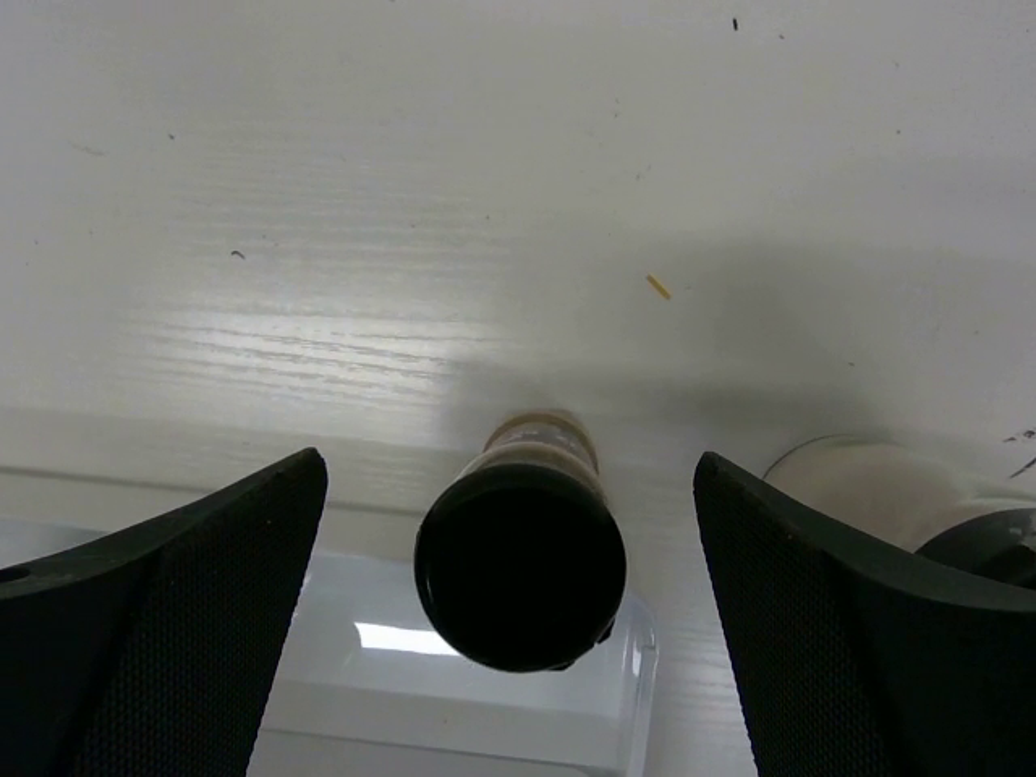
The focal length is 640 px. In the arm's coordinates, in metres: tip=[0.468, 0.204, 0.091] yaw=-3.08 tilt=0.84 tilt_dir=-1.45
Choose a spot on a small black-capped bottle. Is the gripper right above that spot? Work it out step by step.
Small black-capped bottle: pixel (520, 554)
Where the gripper would land: (507, 465)
Gap right in the image ≈ 0.006 m
Gap up in the image ≈ -0.011 m
Image right, in the arm's axes = (cos(yaw), sin(yaw)) = (cos(-3.08), sin(-3.08)) = (-0.998, -0.062)
Image up, in the arm's axes = (-sin(yaw), cos(yaw)) = (0.062, -0.998)
Move = gap right · image right + gap up · image up = 0.006 · (-0.998, -0.062) + (-0.011) · (0.062, -0.998) = (-0.007, 0.011) m
Goal = tip + move = (0.468, 0.204) + (-0.007, 0.011) = (0.461, 0.215) m
Length of the move = √((-0.007)² + 0.011²) = 0.013 m
Lined up (within 0.02 m)? 0.013 < 0.02, so yes
